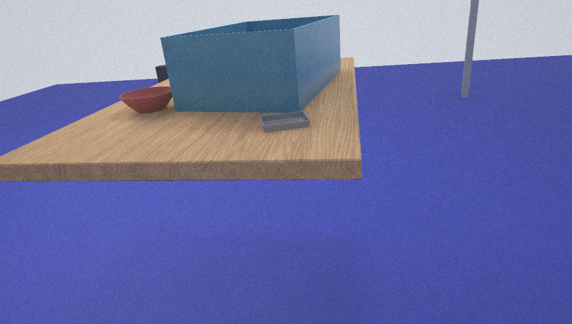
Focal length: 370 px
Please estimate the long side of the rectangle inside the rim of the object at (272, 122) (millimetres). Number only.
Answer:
74
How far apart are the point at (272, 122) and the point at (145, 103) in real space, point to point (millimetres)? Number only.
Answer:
285
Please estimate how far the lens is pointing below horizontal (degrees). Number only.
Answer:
23
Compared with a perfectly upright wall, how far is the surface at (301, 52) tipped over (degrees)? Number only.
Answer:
0
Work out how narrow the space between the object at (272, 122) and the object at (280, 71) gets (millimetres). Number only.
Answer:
29
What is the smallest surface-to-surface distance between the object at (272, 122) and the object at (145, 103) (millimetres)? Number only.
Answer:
240
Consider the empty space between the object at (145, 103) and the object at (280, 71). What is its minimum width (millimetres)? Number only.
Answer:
12
